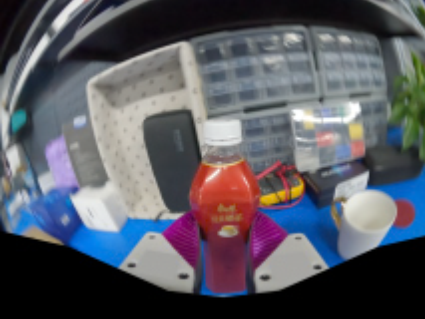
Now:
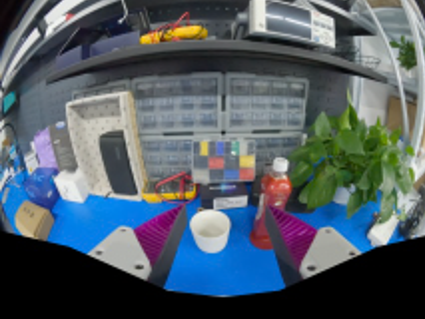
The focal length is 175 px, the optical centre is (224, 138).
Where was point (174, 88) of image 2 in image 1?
[252, 46]
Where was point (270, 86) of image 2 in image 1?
[352, 41]
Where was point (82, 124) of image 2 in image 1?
[113, 115]
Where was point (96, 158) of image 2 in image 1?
[137, 164]
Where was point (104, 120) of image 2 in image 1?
[149, 102]
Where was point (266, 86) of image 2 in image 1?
[349, 41]
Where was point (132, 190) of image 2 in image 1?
hidden
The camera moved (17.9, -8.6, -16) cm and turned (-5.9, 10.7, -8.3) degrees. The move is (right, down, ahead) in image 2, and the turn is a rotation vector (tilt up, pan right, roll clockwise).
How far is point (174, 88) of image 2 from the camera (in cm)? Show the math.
In image 1: (252, 46)
Lens distortion: too large to triangulate
Depth ~ 48.5 cm
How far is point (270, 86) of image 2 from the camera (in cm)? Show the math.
In image 1: (352, 41)
Lens distortion: too large to triangulate
Depth ~ 51.1 cm
